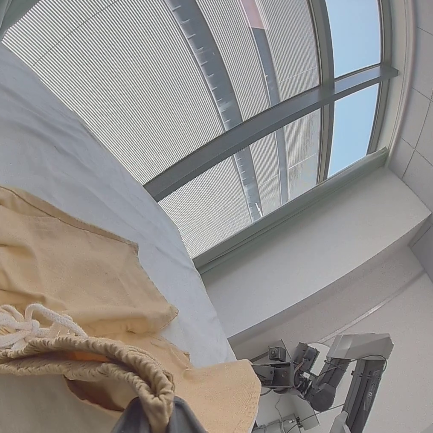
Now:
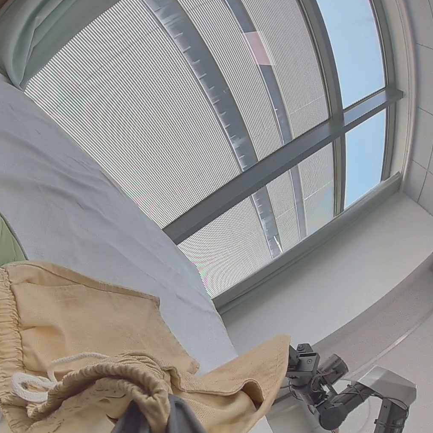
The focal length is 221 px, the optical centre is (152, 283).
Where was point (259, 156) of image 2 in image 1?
[244, 118]
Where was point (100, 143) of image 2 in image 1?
[80, 95]
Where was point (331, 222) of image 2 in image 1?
[313, 190]
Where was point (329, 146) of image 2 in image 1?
[317, 112]
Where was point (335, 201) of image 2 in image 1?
[319, 170]
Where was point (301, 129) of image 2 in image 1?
[290, 95]
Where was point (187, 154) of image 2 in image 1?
[170, 110]
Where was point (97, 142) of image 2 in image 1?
[76, 93]
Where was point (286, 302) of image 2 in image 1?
[264, 266]
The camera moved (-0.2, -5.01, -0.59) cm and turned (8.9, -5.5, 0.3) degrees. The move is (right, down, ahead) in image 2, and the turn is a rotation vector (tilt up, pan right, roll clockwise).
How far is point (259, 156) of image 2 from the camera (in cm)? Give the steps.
Same point in image 1: (244, 118)
Lens distortion: too large to triangulate
Estimated depth: about 133.5 cm
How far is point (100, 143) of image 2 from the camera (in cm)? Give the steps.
Same point in image 1: (80, 95)
Lens distortion: too large to triangulate
Estimated depth: about 103.8 cm
